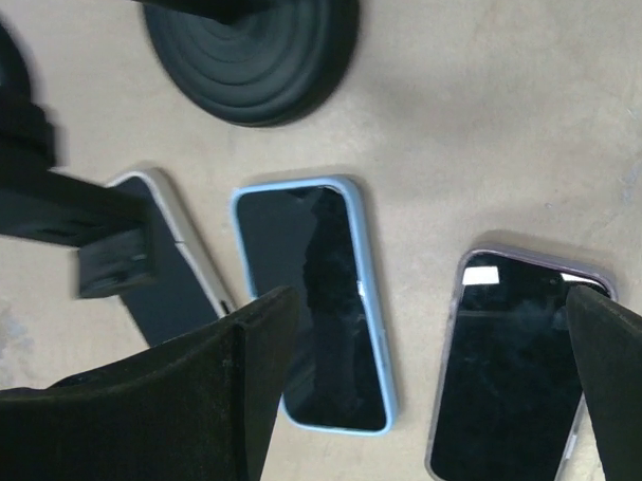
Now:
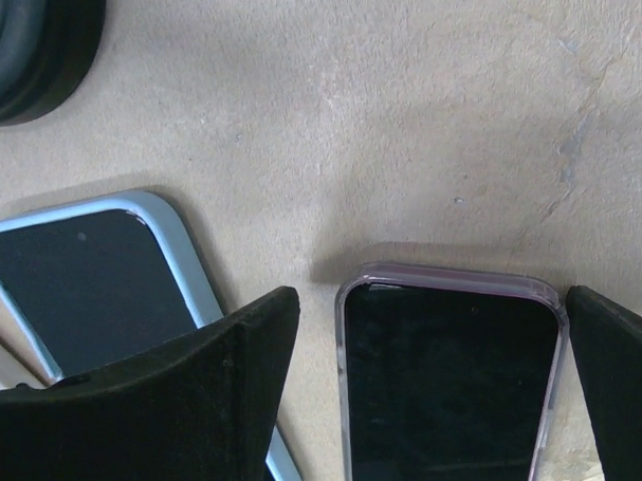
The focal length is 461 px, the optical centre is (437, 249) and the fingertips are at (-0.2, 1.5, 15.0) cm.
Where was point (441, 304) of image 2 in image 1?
[528, 274]
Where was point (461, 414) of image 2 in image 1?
[531, 362]
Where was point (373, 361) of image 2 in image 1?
[476, 311]
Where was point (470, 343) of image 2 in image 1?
[545, 305]
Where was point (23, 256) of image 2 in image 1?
[259, 209]
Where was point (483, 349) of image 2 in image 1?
[554, 311]
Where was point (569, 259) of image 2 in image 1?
[621, 255]
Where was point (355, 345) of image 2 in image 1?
[466, 298]
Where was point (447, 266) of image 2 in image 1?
[535, 250]
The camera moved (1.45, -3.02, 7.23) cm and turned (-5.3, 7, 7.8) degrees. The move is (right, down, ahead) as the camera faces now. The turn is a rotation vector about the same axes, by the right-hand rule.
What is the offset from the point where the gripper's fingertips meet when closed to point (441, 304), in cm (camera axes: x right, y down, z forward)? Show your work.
Same point in image 1: (528, 274)
Lens distortion: small
With the camera's turn undone = (528, 274) rotated by (5.3, -7, -7.8) degrees = (470, 223)
Disparity in y = 223 - 304 = -81 px
Pixels from centre = 223 - 249 = -26 px
Depth = (focal length * move down - pixels from centre * move ahead) / disparity = (461 * (-3.02) - (-26) * 7.23) / (-81) = (-1392.22 - (-187.98)) / (-81) = -1204.24 / (-81) = 14.9 cm
Right of the camera = (x - centre x) * depth / focal length = (441 - 437) * 14.9 / 461 = 0.1 cm
Down from the camera = (y - centre y) * depth / focal length = (304 - 249) * 14.9 / 461 = 1.8 cm
From the fingertips = (right, down, depth) - fingertips = (0.1, 1.8, 14.9) - (-0.2, 1.5, 15.0) = (0.3, 0.3, -0.1) cm
Between the fingers? yes
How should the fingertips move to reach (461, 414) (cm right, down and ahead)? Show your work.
Same point in image 1: (531, 362)
Lens distortion: small
With the camera's turn undone = (531, 362) rotated by (5.3, -7, -7.8) degrees = (484, 307)
Disparity in y = 307 - 414 = -107 px
Pixels from centre = 307 - 249 = 58 px
Depth = (focal length * move down - pixels from centre * move ahead) / disparity = (461 * (-3.02) - 58 * 7.23) / (-107) = (-1392.22 - 419.34) / (-107) = -1811.56 / (-107) = 16.9 cm
Right of the camera = (x - centre x) * depth / focal length = (461 - 437) * 16.9 / 461 = 0.9 cm
Down from the camera = (y - centre y) * depth / focal length = (414 - 249) * 16.9 / 461 = 6.0 cm
From the fingertips = (right, down, depth) - fingertips = (0.9, 6.0, 16.9) - (-0.2, 1.5, 15.0) = (1.1, 4.5, 1.9) cm
Between the fingers? no
